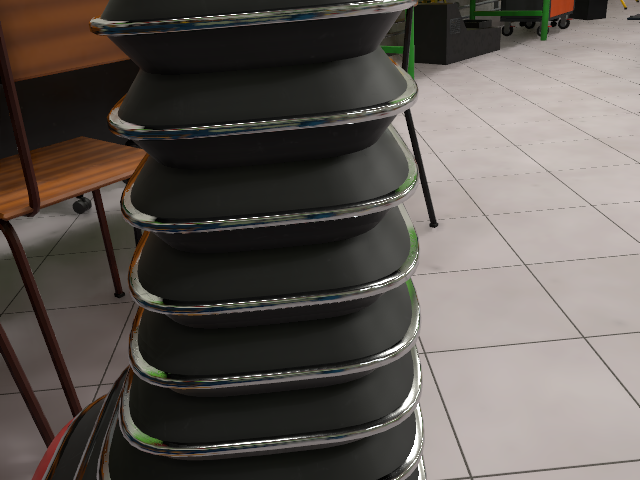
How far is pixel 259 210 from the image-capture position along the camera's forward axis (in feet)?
1.31

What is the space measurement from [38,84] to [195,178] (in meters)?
1.33

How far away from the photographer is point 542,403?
114.9 centimetres

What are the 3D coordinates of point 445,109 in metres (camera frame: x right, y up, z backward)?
(0.674, 0.701, -3.277)

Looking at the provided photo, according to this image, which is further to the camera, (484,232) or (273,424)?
(484,232)

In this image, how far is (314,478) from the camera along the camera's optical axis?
50.2cm

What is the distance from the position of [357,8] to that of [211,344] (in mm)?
257

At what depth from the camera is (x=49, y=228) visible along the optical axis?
84.05 inches

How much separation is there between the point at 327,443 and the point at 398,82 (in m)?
0.29

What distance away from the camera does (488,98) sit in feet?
11.27

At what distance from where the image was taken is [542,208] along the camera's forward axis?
198.0cm

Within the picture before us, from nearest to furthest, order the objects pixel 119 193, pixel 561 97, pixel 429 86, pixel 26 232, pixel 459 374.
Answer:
pixel 459 374 → pixel 26 232 → pixel 119 193 → pixel 561 97 → pixel 429 86

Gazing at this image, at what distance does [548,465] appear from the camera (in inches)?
39.88

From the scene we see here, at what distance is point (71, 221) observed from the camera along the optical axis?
2181mm

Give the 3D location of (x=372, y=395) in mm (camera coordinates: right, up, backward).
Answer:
(42, -124, -488)

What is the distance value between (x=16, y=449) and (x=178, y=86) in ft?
3.35

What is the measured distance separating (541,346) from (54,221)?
170.7 cm

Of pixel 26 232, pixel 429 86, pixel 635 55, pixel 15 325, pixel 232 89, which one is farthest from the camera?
pixel 635 55

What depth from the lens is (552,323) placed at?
4.544 feet

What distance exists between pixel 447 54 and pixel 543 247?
3.09 meters

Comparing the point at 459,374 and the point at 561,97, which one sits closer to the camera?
the point at 459,374

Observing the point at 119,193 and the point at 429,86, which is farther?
the point at 429,86

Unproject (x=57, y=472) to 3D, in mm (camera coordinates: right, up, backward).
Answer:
(-304, -270, -707)
